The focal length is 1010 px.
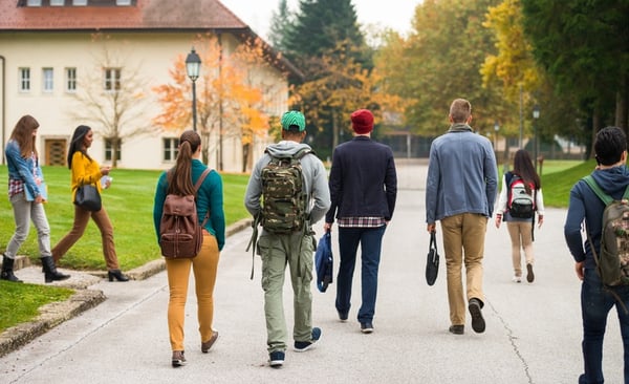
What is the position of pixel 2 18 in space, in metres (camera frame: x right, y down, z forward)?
(-15.92, -8.86, 51.31)

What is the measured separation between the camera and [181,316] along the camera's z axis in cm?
737

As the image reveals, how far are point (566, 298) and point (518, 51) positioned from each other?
36559 millimetres

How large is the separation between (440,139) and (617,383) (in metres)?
2.81

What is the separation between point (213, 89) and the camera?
45.1 metres

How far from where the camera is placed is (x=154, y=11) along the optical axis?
50.2 meters

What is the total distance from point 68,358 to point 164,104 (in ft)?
134

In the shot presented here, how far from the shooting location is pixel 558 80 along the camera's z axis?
118ft

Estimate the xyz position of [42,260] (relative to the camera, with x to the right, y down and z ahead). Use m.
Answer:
(-3.06, 0.77, 11.32)

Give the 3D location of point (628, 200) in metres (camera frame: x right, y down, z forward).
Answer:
(1.83, 0.05, 5.85)

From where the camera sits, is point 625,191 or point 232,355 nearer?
point 625,191

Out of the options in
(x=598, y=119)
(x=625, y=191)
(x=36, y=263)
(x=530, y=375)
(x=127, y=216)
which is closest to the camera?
(x=625, y=191)

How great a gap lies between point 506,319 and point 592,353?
344 cm

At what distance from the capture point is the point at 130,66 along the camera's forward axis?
49844mm

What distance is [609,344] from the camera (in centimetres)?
821

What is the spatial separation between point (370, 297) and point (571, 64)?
28145mm

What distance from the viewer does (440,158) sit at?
343 inches

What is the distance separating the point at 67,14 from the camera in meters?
51.0

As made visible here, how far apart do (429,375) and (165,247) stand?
209 cm

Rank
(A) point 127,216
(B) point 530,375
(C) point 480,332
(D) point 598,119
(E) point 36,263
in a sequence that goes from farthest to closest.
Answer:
(D) point 598,119 → (A) point 127,216 → (E) point 36,263 → (C) point 480,332 → (B) point 530,375

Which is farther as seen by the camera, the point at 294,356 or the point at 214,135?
the point at 214,135

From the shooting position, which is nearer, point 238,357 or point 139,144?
point 238,357

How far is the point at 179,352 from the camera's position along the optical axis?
285 inches
